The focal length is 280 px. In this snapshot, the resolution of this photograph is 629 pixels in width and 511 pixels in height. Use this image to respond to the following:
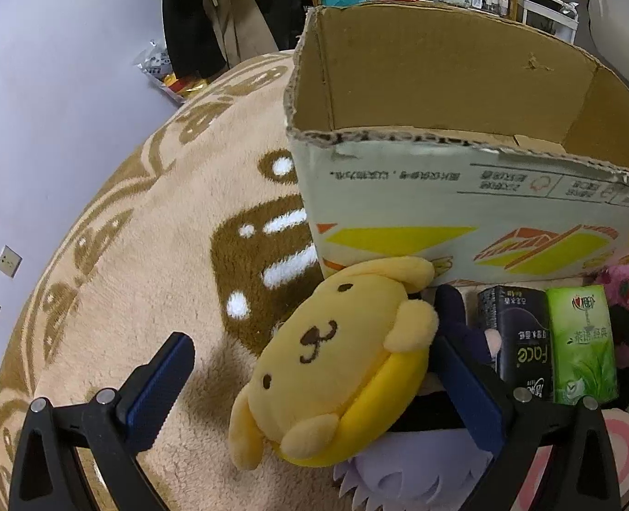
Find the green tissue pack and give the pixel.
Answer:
[582, 344]

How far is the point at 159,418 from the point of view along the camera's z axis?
0.231 ft

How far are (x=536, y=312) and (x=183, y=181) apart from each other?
0.276m

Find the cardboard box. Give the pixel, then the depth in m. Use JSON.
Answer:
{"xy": [479, 183], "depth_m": 0.068}

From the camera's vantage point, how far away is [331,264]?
0.405 ft

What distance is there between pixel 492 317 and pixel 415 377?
6.0cm

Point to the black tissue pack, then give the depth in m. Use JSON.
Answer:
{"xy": [523, 344], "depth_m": 0.106}

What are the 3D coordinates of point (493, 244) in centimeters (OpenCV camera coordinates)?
(7.4, -0.4, 10.1)

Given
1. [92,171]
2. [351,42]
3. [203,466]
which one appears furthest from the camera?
[92,171]

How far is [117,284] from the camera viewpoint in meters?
0.187

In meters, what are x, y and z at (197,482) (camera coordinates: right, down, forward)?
(-0.068, 0.132, 0.115)

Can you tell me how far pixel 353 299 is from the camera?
101 millimetres

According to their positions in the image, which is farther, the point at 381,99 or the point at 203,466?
the point at 381,99

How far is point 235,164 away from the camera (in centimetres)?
22.4

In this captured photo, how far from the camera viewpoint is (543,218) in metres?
0.080

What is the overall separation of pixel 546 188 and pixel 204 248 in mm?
194

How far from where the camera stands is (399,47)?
0.146 meters

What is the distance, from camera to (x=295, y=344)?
100 millimetres

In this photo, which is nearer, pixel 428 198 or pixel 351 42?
pixel 428 198

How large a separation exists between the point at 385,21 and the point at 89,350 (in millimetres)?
316
